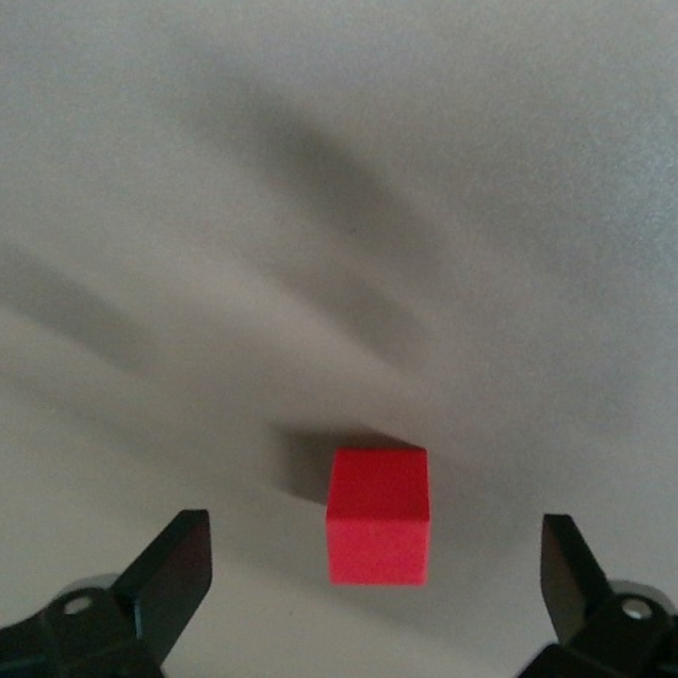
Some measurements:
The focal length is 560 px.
Prompt: Width of the red cube greater than 1 cm? Reply YES or NO.
Response: YES

Prompt: Need depth of the red cube from the camera. Measure in cm. Roughly is fine.
Response: Estimated at 19 cm.

